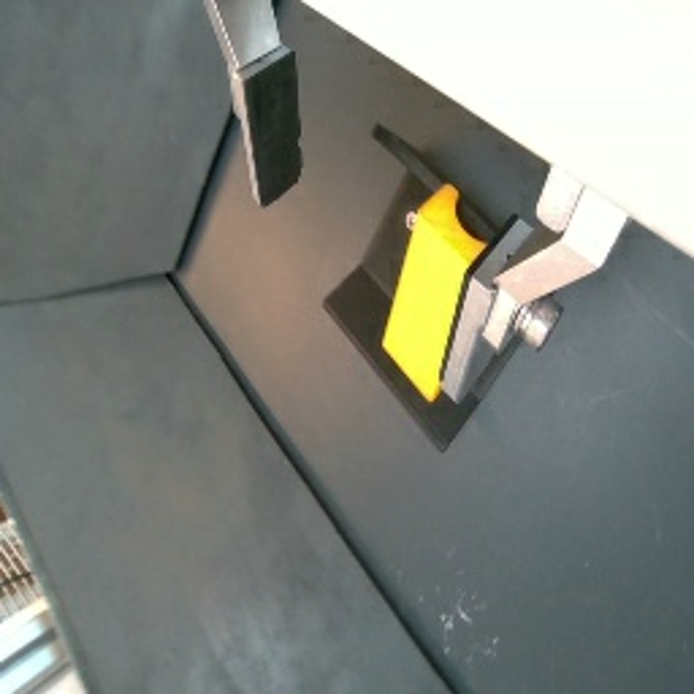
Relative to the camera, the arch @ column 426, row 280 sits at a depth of 24 cm.
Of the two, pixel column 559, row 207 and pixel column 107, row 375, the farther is pixel column 107, row 375.
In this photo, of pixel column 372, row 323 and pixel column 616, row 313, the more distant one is pixel column 372, row 323.
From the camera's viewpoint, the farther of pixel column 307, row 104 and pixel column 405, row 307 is pixel column 307, row 104.
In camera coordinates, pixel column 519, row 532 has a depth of 30 cm.
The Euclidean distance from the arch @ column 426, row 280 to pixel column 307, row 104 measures 18 cm.
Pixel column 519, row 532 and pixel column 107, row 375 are 38 cm apart.
